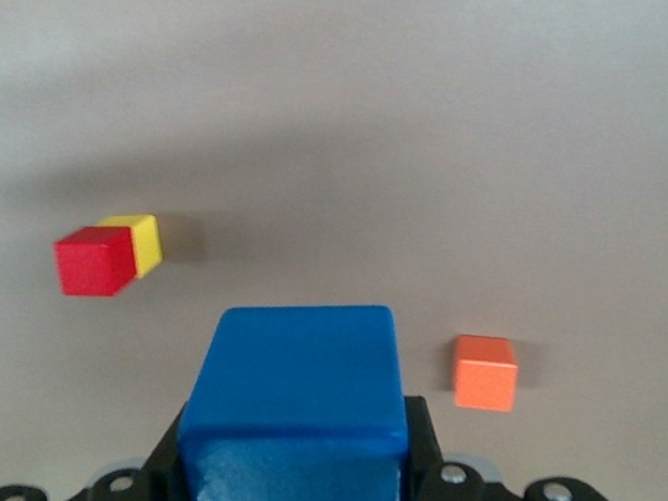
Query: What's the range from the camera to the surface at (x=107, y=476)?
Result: 11.9 cm
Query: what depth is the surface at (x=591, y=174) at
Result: 49.0 cm
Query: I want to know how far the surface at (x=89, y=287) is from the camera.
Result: 49.0 cm
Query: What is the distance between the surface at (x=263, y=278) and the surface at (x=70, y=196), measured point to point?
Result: 21.3 cm
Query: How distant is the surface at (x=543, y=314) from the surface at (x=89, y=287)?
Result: 41.3 cm
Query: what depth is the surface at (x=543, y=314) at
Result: 54.1 cm
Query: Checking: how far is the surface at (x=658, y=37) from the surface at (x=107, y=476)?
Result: 50.1 cm
